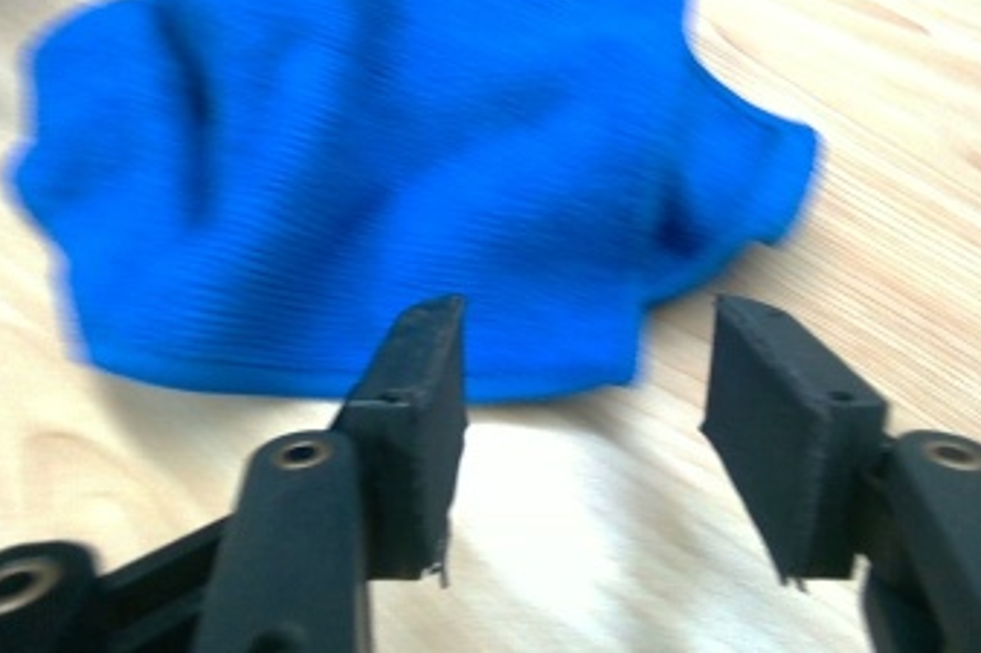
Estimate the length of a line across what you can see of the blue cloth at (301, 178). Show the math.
Physical size ≈ 20.2 cm
Endpoints: (13, 178), (808, 178)
Size in the image = 808 - 13 = 795 px
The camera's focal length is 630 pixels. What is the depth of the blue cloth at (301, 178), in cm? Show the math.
Depth = focal length · physical size / size in the image = 630 · 20.2 / 795 = 16.0 cm
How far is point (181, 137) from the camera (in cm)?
16.2
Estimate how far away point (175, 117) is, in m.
0.16
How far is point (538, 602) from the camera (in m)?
0.12
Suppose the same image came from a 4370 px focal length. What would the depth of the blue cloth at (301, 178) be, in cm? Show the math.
Depth = focal length · physical size / size in the image = 4370 · 20.2 / 795 = 111.0 cm
